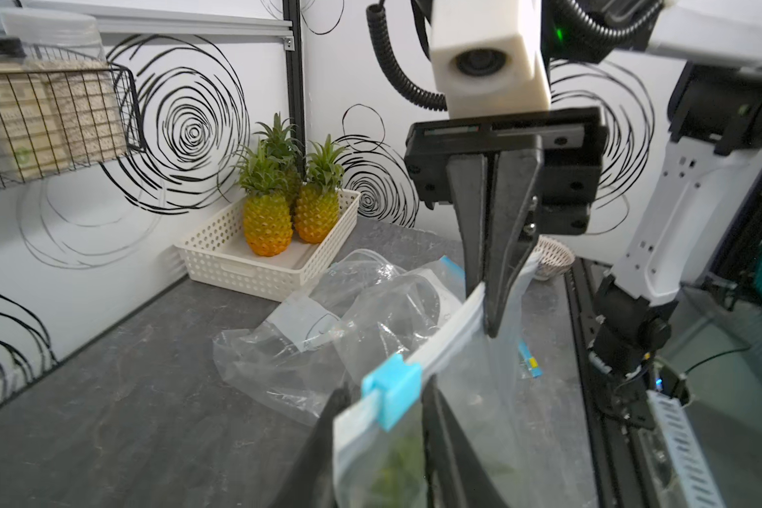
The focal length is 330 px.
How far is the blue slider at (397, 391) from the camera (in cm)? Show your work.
Real span ≈ 1.2 cm
Edge pixels: (376, 369), (410, 406)
Apparent span = √((410 - 376)² + (406 - 369)²) = 50 px
Distance from the camera = focal length × real span / apparent span = 330 × 1.2 / 50 = 7.9 cm
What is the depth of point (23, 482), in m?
0.352
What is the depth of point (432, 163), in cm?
18.6
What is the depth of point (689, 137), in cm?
37.0
